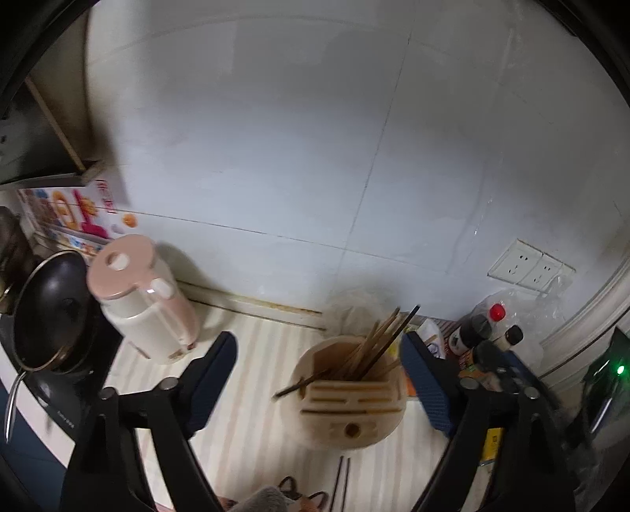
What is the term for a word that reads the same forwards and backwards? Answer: Such a word is called a palindrome.
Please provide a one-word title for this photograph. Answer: Kitchen
am i right that point (321, 166) is further from camera than point (217, 307)
(Y/N) Answer: N.
What's the distance to point (159, 129) from the camera position, in centimeters? Roughly is fine. Answer: Approximately 23 centimetres.
Which one is more distant from the lens: point (276, 176) or the beige round utensil holder located at (350, 398)? Answer: Point (276, 176).
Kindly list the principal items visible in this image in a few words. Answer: Pan, jug, chopsticks, holder, bottles, wall outlets, gripper jaws
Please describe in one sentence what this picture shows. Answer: The picture shows a kitchen counter with a pan on a stove at the left, a pink and white jug, a beige holder containing chopsticks, and several bottles near a wall outlet, with dark gripper jaws in the foreground.
Is it more than 22 centimetres from the camera to point (424, 299)? (Y/N) Answer: Y.
